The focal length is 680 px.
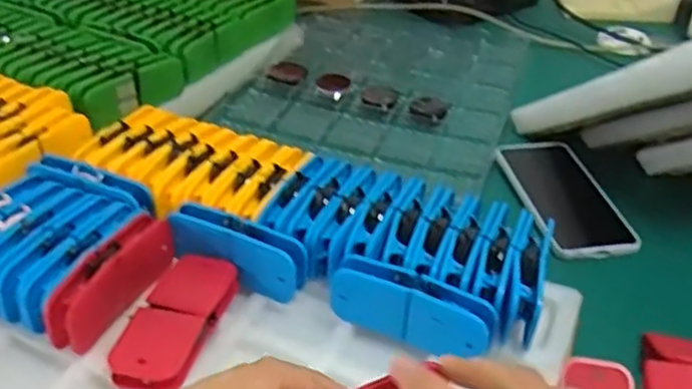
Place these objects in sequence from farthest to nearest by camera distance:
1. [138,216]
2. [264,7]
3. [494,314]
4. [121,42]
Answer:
[264,7] > [121,42] > [138,216] > [494,314]

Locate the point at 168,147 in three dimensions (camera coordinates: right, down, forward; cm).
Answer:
(-14.9, -3.9, 57.2)

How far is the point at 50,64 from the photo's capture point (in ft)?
2.287

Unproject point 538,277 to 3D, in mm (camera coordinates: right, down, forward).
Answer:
(128, 55, 455)

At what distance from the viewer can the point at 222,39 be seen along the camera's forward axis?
2.556ft

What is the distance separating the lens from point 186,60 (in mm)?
731

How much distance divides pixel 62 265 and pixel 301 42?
1.719ft

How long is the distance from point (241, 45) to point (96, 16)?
0.556 feet

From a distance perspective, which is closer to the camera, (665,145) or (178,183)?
(178,183)

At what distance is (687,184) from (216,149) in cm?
46.9

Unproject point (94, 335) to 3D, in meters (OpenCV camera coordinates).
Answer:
(-0.167, 0.094, 0.453)

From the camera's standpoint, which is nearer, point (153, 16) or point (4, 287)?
point (4, 287)

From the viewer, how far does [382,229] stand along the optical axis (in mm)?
493

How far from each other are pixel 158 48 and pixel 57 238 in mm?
328

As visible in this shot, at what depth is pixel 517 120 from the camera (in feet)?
2.452

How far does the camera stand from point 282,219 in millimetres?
503

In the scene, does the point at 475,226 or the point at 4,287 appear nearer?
the point at 4,287

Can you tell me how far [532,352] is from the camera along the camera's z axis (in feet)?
1.504

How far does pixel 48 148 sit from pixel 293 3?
0.425 metres

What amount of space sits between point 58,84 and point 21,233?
0.792ft

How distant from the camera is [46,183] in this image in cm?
52.4

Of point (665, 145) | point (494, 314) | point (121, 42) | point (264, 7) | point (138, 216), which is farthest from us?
point (264, 7)

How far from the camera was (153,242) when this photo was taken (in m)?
0.489
